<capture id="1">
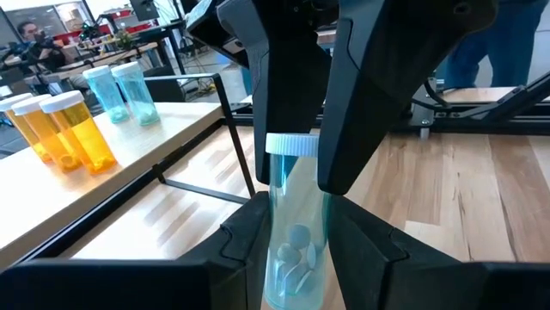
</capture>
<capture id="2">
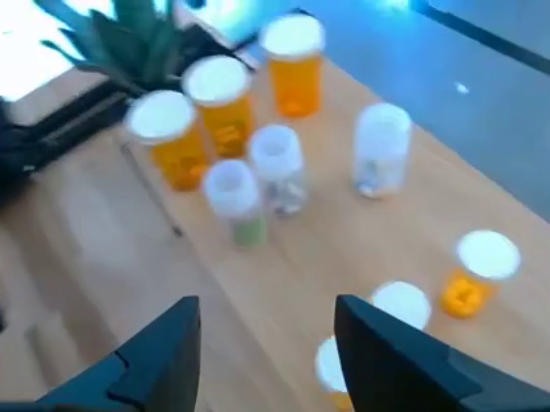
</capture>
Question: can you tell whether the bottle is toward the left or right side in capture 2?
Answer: right

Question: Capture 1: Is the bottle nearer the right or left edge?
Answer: left

